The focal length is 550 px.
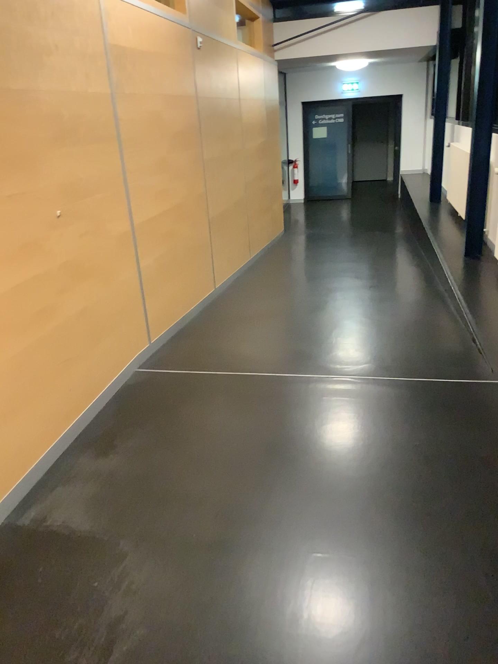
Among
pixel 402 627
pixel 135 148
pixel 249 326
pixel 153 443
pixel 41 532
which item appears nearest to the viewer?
pixel 402 627

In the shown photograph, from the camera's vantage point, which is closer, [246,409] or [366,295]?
[246,409]

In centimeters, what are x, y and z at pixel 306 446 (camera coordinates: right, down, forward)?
(26, 54, 246)

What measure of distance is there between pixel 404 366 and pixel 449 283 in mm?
1501

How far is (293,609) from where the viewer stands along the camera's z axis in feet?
5.42

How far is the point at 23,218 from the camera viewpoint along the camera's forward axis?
7.34 feet

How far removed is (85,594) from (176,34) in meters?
3.74

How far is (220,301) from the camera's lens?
4.77 meters

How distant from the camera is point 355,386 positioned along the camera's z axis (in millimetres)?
2959

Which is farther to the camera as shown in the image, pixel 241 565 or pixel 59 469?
pixel 59 469

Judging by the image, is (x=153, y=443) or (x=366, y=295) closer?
(x=153, y=443)

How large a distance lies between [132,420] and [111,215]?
1136mm

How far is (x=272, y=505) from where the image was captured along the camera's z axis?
6.90 ft

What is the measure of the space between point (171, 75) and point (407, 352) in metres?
2.57

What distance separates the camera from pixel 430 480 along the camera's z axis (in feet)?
7.11

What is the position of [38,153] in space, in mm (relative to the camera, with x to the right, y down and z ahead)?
(-889, -731, 2348)

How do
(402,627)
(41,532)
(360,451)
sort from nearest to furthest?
(402,627) < (41,532) < (360,451)

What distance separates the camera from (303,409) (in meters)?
2.77

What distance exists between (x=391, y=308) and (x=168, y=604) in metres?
2.98

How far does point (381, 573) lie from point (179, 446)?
3.60ft

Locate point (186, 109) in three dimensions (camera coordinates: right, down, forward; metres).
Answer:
(-0.49, -1.74, 4.44)

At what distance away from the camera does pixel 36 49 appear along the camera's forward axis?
2.32 metres

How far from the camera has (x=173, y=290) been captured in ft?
13.6
